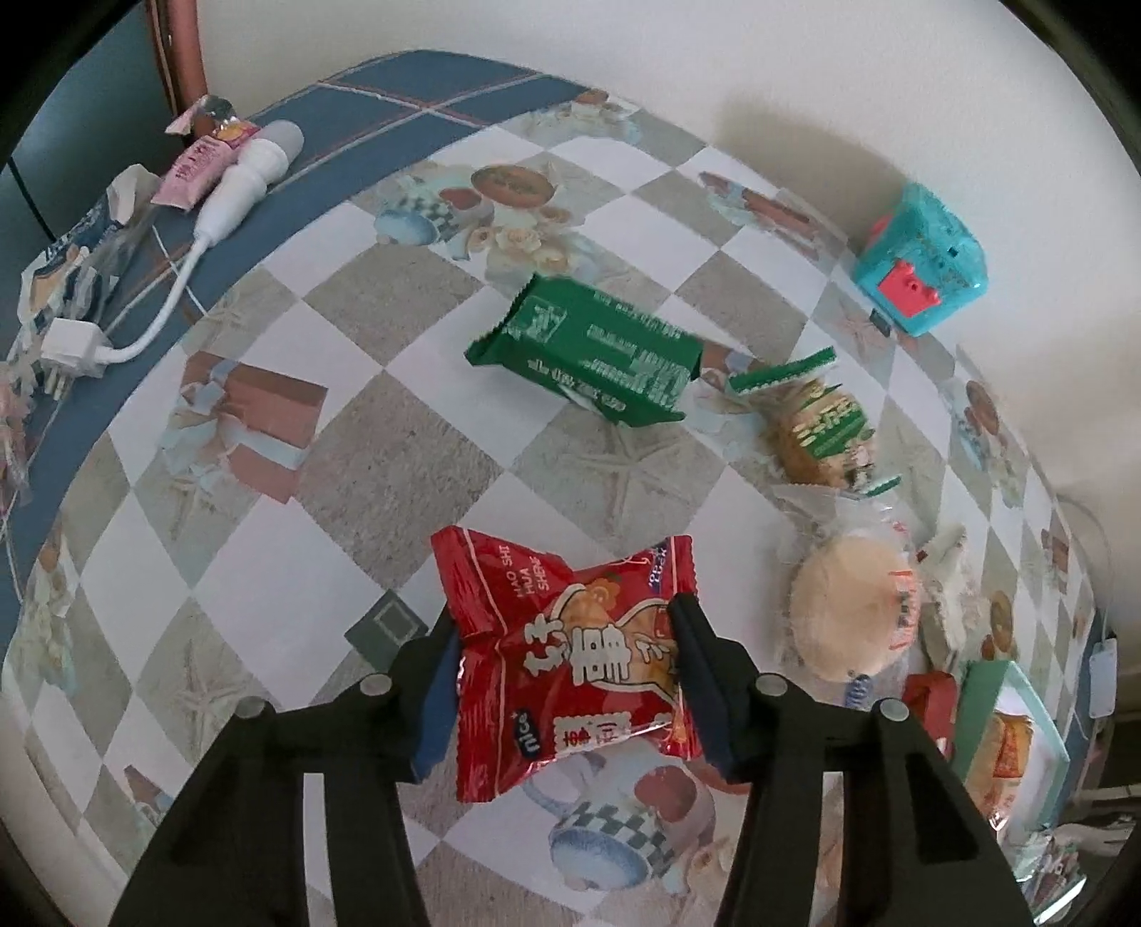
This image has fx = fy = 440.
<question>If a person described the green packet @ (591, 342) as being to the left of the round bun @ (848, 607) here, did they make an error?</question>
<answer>no</answer>
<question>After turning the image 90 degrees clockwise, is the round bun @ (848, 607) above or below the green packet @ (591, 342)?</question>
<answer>below</answer>
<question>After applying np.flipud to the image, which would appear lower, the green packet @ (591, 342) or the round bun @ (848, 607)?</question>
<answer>the green packet</answer>
